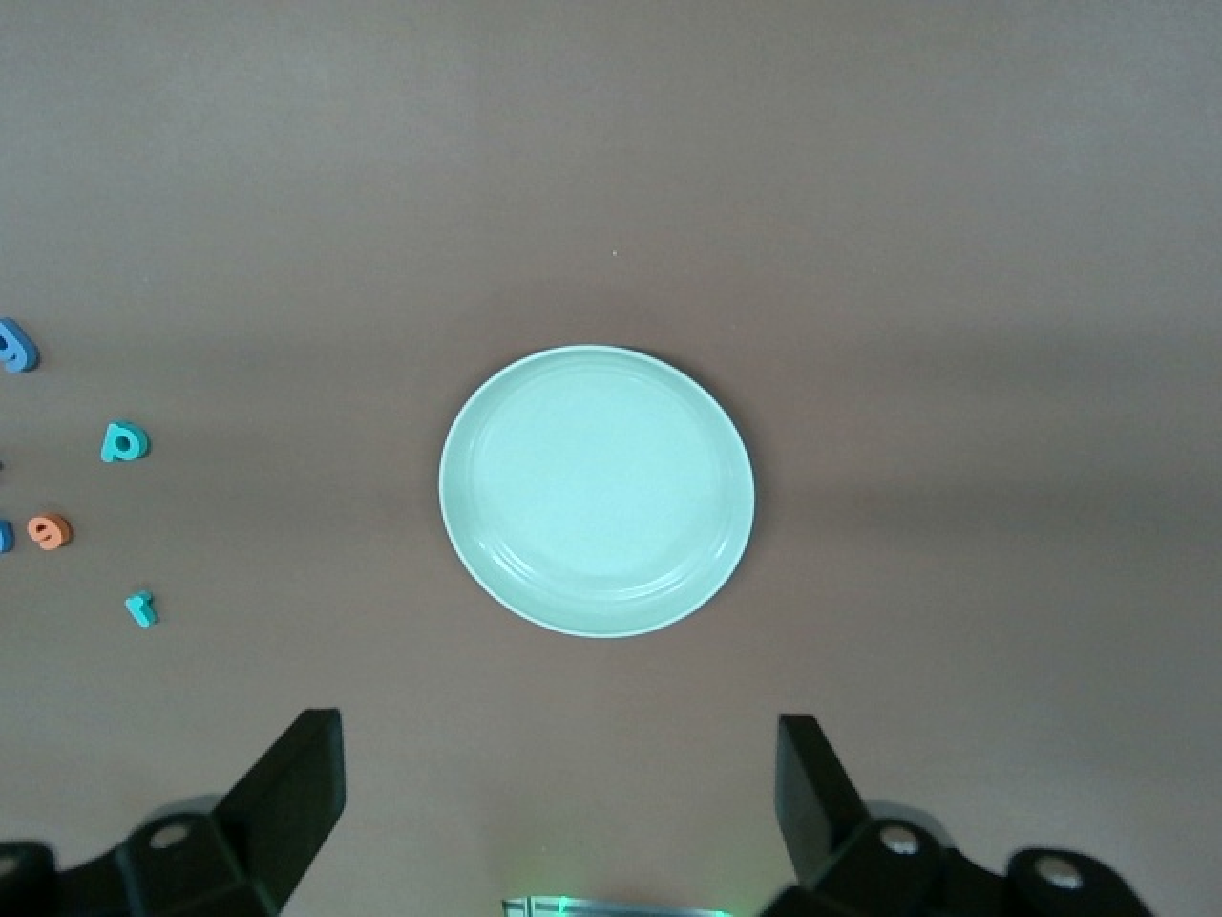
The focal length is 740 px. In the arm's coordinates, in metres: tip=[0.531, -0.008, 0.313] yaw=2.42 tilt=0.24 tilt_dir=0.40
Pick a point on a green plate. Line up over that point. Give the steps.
Green plate: at (598, 490)
Going straight down, the gripper lands at: (645, 396)
Gap right in the picture ≈ -0.030 m
Gap up in the picture ≈ -0.064 m
Picture right, in the arm's axes = (cos(yaw), sin(yaw)) = (cos(2.42), sin(2.42)) = (-0.751, 0.661)
Picture up, in the arm's axes = (-sin(yaw), cos(yaw)) = (-0.661, -0.751)
Move = gap right × picture right + gap up × picture up = -0.030 × (-0.751, 0.661) + (-0.064) × (-0.661, -0.751) = (0.065, 0.028) m
Target = tip + move = (0.531, -0.008) + (0.065, 0.028) = (0.596, 0.020) m
Distance to move = √(0.065² + 0.028²) = 0.071 m
Already lined up (within 0.02 m)? 0.071 ≥ 0.02, so no
